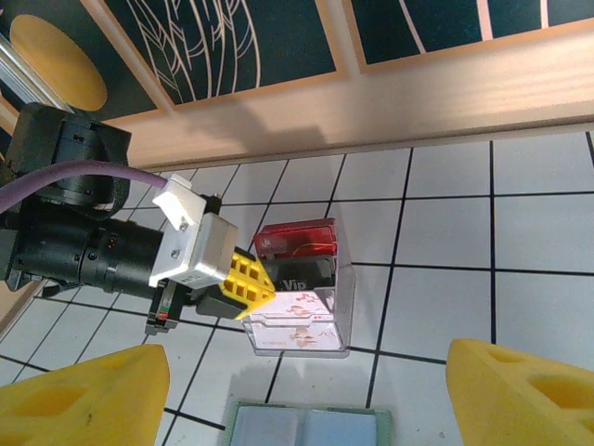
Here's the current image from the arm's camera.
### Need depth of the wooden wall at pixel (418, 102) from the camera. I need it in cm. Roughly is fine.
51 cm.

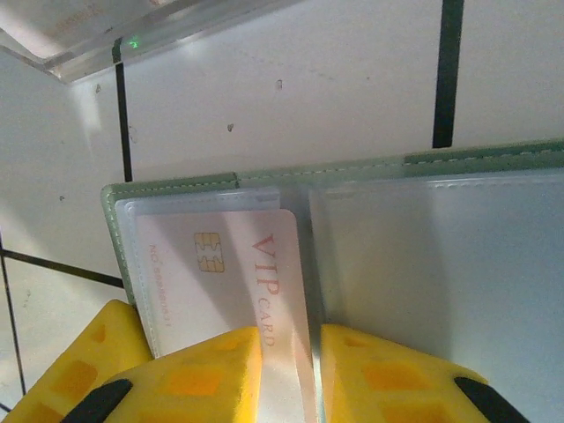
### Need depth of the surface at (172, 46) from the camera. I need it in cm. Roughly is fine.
10 cm.

